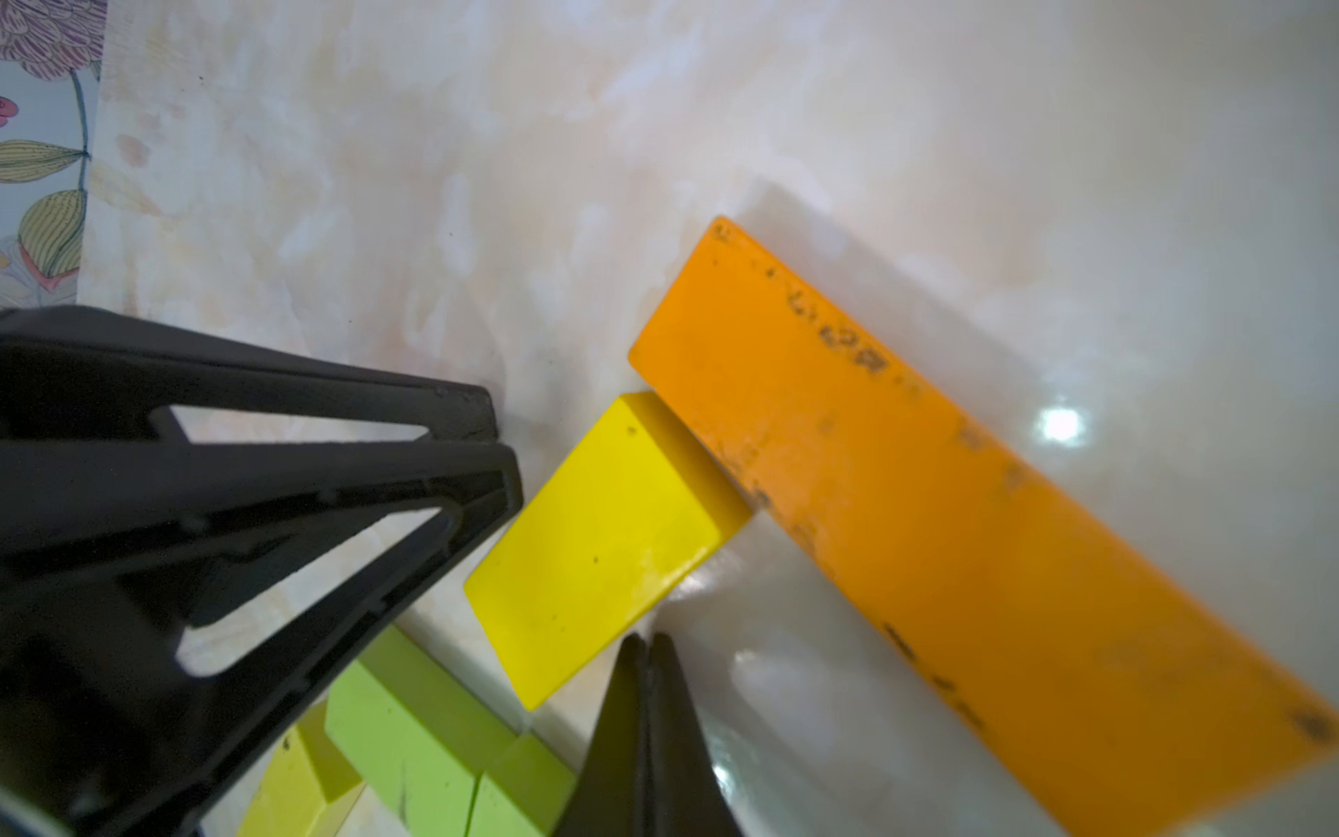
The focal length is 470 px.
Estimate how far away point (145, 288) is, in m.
0.249
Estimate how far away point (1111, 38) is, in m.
0.063
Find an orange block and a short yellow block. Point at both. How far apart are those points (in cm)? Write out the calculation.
Orange block: pixel (1141, 719), depth: about 5.2 cm
Short yellow block: pixel (639, 507), depth: about 7.7 cm
Offset in the image plane: about 6.0 cm
Depth offset = 7.7 - 5.2 = 2.5 cm
Straight-line distance = sqrt(offset in the image plane^2 + depth offset^2) = sqrt(6.0^2 + 2.5^2) = 6.5 cm
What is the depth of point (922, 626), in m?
0.062
